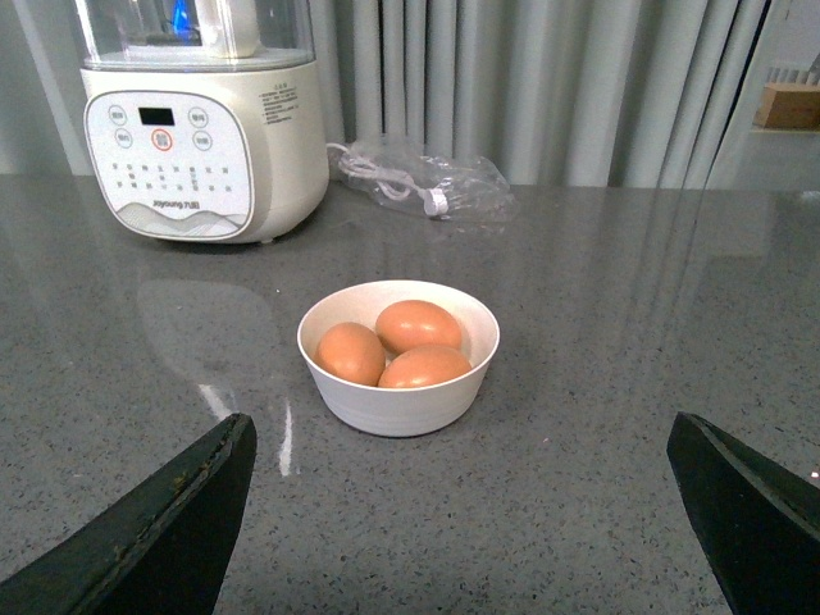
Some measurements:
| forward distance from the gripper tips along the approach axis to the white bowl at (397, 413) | 132 millimeters. |
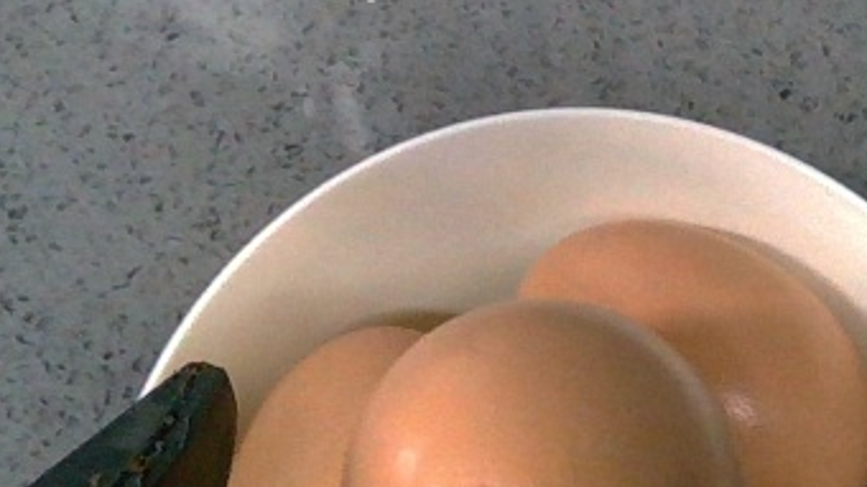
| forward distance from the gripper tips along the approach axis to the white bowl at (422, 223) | 53 millimeters. |
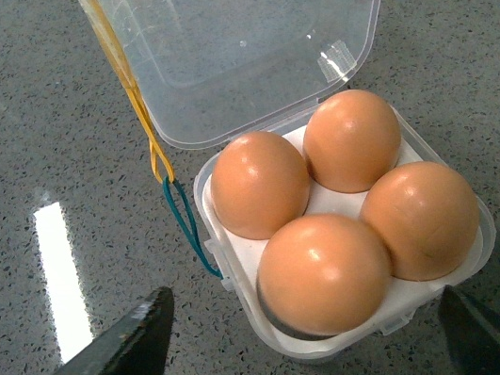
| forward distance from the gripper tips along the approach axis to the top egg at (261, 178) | 49 millimeters. |
